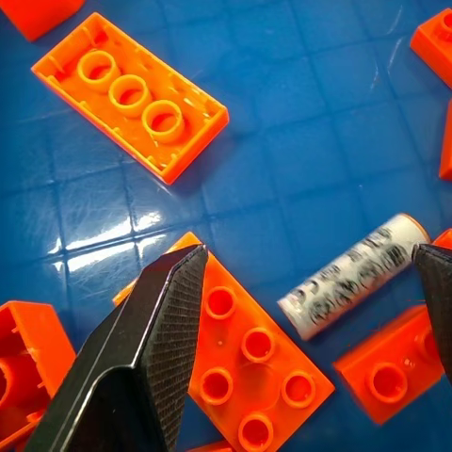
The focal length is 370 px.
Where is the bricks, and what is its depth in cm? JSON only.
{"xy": [242, 358], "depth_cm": 10.6}
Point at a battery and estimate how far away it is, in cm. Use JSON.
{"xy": [353, 275], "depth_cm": 11.2}
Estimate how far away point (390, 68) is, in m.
0.15
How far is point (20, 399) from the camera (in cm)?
9.7
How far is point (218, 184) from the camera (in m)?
0.13
